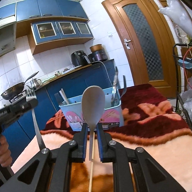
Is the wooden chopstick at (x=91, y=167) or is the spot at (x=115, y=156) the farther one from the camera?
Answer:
the wooden chopstick at (x=91, y=167)
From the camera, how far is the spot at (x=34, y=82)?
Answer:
98.1 centimeters
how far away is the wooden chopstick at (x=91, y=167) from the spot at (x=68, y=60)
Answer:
158.5 centimeters
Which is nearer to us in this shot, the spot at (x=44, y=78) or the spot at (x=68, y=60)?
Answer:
the spot at (x=44, y=78)
